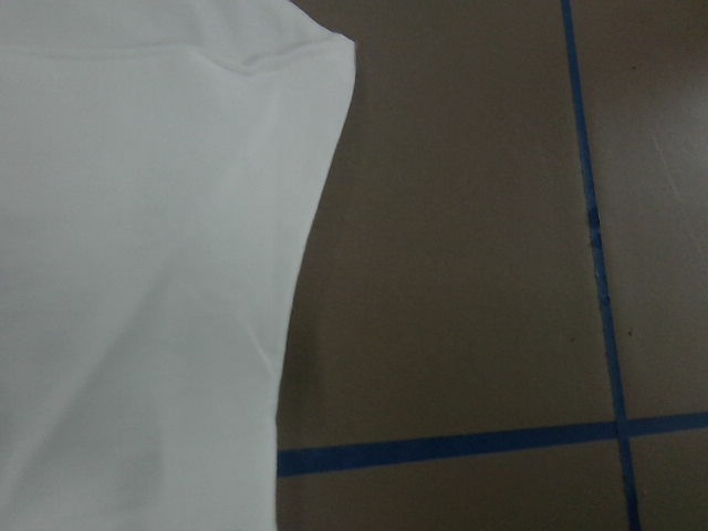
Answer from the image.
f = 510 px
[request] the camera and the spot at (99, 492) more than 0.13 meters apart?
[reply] yes
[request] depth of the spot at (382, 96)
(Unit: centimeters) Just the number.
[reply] 26.5
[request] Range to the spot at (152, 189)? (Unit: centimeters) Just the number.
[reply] 19.6
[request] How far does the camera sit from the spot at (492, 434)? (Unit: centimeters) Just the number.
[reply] 25.5
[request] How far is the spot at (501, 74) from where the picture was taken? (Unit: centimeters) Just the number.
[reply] 31.7
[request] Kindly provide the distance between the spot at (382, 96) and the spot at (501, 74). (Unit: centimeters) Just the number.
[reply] 9.7
